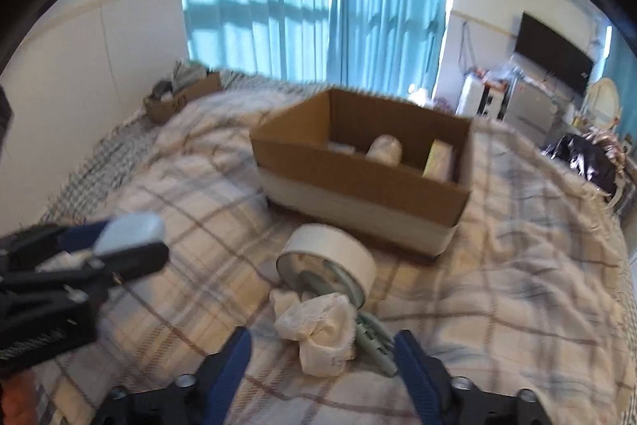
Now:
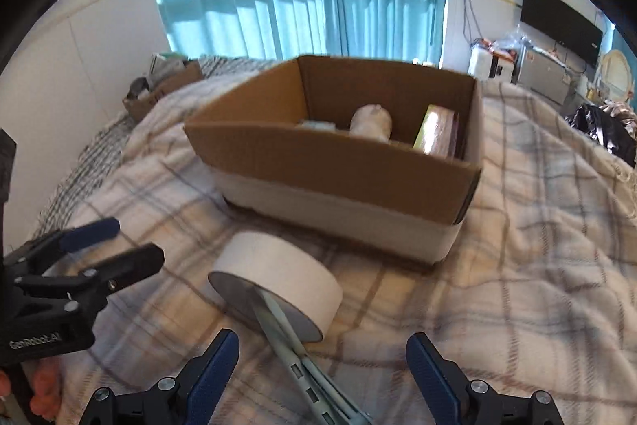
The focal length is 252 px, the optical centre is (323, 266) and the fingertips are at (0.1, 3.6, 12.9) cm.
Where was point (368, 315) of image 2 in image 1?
[390, 291]
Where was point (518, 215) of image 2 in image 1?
[496, 227]
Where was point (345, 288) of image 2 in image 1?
[377, 269]
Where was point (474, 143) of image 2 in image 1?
[466, 172]
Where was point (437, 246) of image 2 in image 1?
[438, 243]
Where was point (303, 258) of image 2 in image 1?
[357, 243]
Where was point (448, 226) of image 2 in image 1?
[446, 228]
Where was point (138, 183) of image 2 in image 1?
[192, 176]
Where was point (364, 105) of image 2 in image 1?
[381, 135]
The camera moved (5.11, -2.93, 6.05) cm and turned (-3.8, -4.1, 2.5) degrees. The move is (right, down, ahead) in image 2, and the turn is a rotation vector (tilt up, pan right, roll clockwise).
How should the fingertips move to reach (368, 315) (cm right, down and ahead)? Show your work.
In image 1: (390, 291)
Lens distortion: small
With the camera's turn undone = (390, 291) rotated by (3.8, 4.1, -2.5) degrees = (410, 271)
Disparity in y = 271 - 315 = -44 px
Pixels from centre = 271 - 266 = 5 px
Depth = (focal length × move down - pixels from centre × move ahead) / disparity = (252 × (-2.93) - 5 × 6.05) / (-44) = (-738.36 - 30.25) / (-44) = -768.61 / (-44) = 17.5 cm
Right of the camera = (x - centre x) × depth / focal length = (368 - 323) × 17.5 / 252 = 3.1 cm
Down from the camera = (y - centre y) × depth / focal length = (315 - 266) × 17.5 / 252 = 3.4 cm
Offset = (right, down, depth) - fingertips = (3.1, 3.4, 17.5) - (0.1, 3.6, 12.9) = (3.0, -0.2, 4.6) cm
Would the fingertips close on that exact spot? no
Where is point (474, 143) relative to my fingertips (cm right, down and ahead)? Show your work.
In image 1: (466, 172)
Lens distortion: too large to triangulate
Depth ≈ 12.0 cm
Right of the camera ≈ 9.2 cm
Down from the camera ≈ -7.5 cm
Offset = (right, down, depth) - fingertips = (9.2, -7.5, 12.0) - (0.1, 3.6, 12.9) = (9.1, -11.1, -0.9) cm
Would the fingertips close on that exact spot? no
